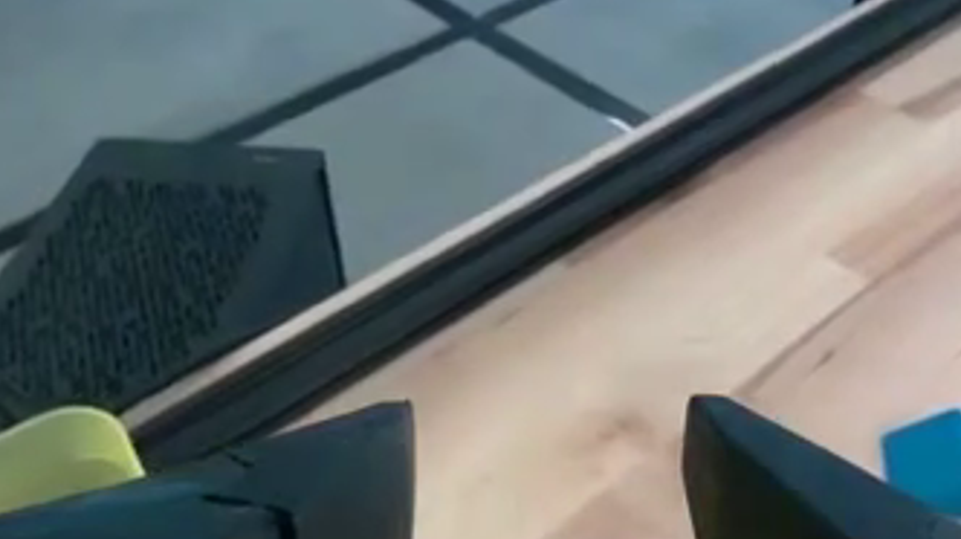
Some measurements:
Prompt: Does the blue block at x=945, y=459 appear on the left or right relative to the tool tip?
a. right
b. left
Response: a. right

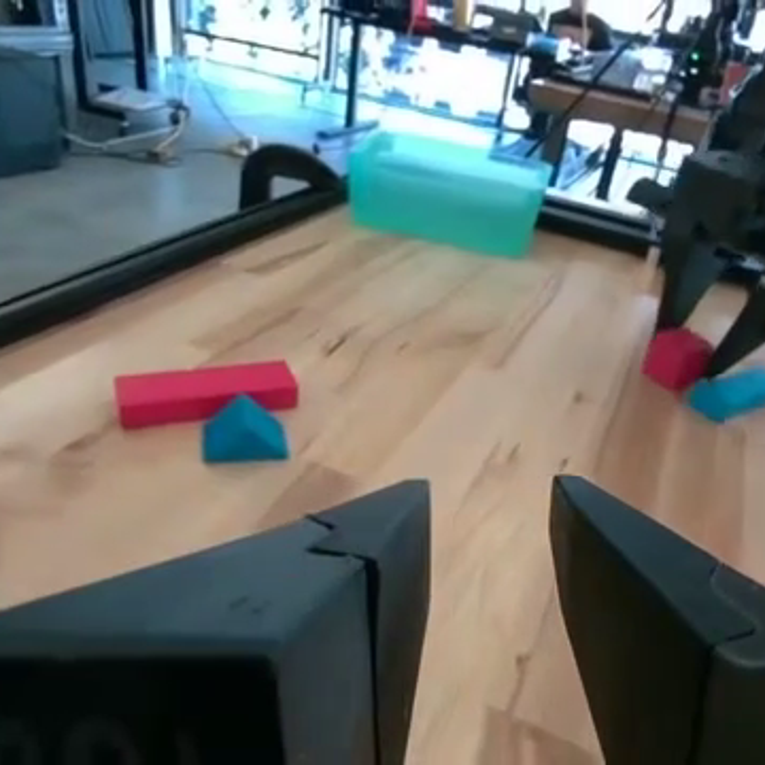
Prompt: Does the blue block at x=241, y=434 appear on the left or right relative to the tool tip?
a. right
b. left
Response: b. left

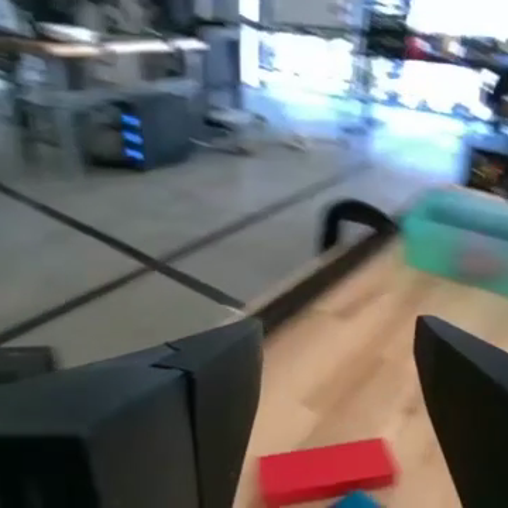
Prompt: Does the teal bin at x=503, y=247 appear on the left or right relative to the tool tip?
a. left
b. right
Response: b. right

